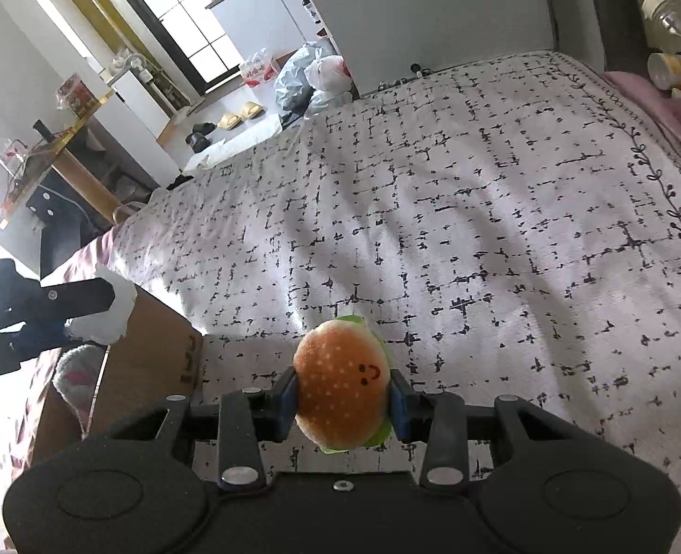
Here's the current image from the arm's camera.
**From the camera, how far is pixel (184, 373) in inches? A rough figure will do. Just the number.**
11

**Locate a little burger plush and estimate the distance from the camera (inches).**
(341, 385), 5 inches

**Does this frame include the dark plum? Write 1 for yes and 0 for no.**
0

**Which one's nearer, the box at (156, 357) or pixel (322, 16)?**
box at (156, 357)

